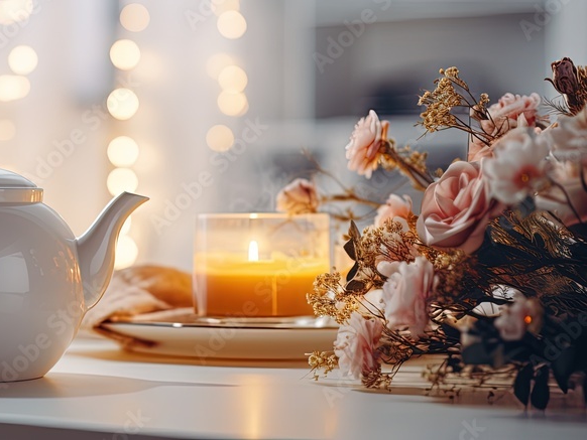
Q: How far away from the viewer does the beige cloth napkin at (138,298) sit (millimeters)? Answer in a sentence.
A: The estimated depth of the beige cloth napkin at (138,298) from the camera is 1160 millimeters.
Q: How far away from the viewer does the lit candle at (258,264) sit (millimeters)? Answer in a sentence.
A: The estimated depth of the lit candle at (258,264) from the camera is 1083 millimeters.
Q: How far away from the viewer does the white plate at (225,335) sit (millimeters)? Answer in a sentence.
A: The estimated depth of the white plate at (225,335) from the camera is 1031 millimeters.
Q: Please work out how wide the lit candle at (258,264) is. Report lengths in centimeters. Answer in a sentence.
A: In reality, the lit candle at (258,264) is 11.1 centimeters wide.
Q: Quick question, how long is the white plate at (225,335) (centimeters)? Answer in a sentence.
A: Physically, the white plate at (225,335) is about 17.8 centimeters in length.
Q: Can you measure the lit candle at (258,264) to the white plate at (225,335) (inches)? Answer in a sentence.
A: The segment joining the lit candle at (258,264) and the white plate at (225,335) has a length of 3.1 inches.
